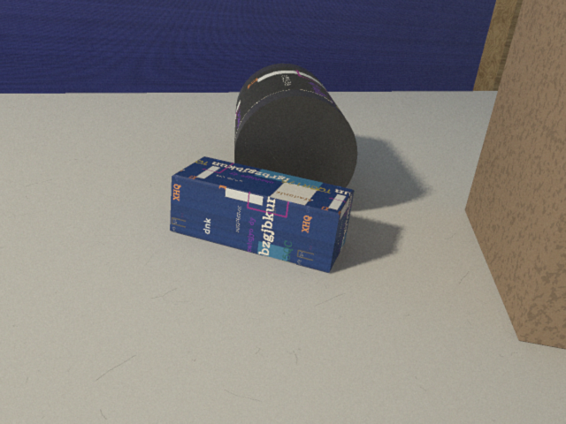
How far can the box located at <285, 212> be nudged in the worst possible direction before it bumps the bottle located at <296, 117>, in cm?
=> 0.7 centimetres
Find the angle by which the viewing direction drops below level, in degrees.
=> 24°
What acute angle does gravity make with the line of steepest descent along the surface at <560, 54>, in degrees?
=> 0°
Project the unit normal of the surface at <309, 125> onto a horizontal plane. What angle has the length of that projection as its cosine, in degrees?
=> 0°
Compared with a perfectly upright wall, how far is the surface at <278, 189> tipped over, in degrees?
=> 90°
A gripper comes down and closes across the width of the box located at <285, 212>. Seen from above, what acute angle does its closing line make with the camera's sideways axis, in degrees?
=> 75°
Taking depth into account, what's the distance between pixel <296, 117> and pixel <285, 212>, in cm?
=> 6.0 centimetres
